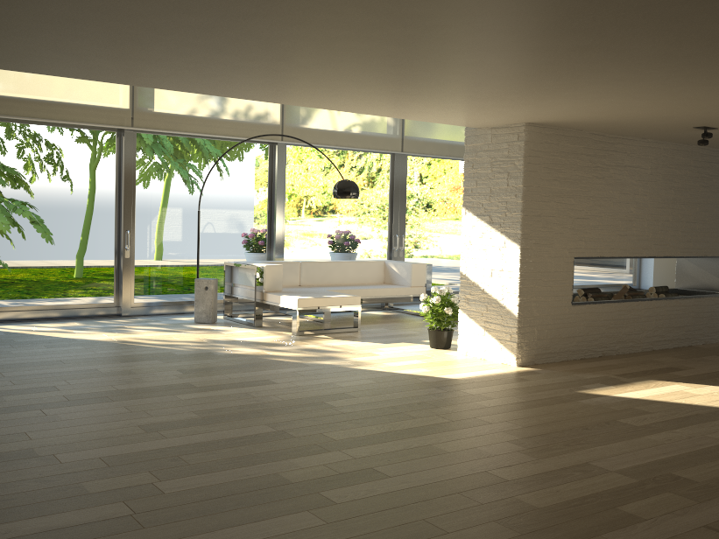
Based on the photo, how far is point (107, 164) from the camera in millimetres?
8489

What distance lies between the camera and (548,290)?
6.45 meters

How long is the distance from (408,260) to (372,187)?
3.87ft

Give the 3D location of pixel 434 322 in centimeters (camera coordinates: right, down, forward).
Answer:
(68, 48, 706)

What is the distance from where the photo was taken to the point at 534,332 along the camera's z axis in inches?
251

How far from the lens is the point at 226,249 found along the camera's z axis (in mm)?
9305

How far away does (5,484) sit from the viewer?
10.6 ft

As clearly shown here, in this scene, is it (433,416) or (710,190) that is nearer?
(433,416)

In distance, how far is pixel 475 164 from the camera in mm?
6620

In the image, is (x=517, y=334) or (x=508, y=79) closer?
(x=508, y=79)

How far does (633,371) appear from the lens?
6.25m

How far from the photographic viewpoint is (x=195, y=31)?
3.39 m

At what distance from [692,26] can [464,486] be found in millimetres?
2126

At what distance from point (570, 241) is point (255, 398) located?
3137 mm

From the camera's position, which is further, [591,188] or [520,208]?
[591,188]

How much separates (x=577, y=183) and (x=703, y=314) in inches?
91.6

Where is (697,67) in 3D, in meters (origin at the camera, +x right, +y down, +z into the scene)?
(1.70, -1.02, 3.93)

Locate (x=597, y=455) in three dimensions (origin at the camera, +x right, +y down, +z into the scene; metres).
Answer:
(1.19, 0.93, 3.92)

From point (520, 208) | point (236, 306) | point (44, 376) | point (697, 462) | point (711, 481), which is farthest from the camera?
point (236, 306)

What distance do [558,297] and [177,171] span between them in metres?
4.63

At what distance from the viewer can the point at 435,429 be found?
4309 mm

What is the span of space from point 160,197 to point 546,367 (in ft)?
15.7

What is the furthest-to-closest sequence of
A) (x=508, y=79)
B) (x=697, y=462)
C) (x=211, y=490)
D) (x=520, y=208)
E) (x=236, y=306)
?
1. (x=236, y=306)
2. (x=520, y=208)
3. (x=508, y=79)
4. (x=697, y=462)
5. (x=211, y=490)
